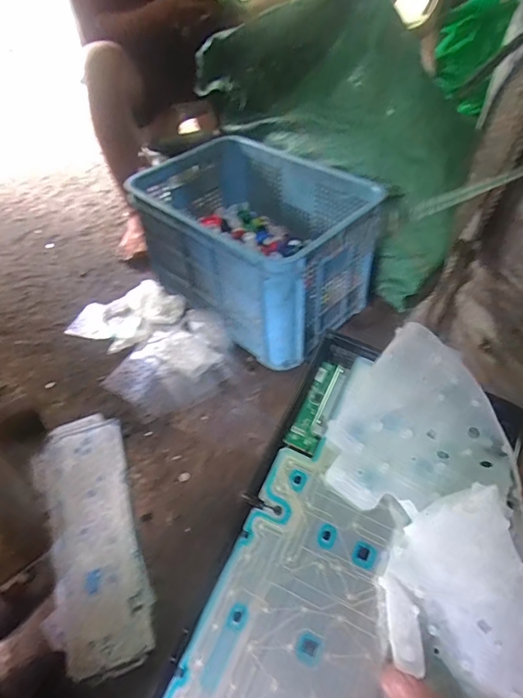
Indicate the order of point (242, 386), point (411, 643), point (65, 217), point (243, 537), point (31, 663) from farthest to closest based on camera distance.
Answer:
point (65, 217) > point (242, 386) > point (31, 663) > point (243, 537) > point (411, 643)

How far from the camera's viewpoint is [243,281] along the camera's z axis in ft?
2.894

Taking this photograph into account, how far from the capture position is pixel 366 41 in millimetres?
1003

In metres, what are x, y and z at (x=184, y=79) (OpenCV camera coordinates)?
(-0.224, -0.786, 1.304)

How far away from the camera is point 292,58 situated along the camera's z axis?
1059 millimetres

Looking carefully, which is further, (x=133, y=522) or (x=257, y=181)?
(x=257, y=181)

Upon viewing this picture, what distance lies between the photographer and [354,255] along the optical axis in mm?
945

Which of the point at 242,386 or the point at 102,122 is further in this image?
the point at 102,122

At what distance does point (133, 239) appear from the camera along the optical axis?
4.252 ft

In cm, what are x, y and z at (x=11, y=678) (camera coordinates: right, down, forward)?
(-36.1, 47.6, 64.7)

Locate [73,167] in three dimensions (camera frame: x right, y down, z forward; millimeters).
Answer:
(-663, -638, 1575)

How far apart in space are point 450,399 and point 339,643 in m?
0.155

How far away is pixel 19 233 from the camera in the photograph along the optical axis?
4.532ft

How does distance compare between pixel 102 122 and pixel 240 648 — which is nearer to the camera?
pixel 240 648

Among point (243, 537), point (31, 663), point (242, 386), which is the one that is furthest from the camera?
point (242, 386)

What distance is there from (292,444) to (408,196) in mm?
940

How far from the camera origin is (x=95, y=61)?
3.418 feet

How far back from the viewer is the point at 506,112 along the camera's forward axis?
1.813ft

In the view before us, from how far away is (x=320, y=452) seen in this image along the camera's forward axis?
0.285m

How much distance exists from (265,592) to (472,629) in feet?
0.349

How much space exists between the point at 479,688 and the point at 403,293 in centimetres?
98.1

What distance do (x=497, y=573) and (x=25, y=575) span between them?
0.761m

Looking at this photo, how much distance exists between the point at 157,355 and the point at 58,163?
0.976m
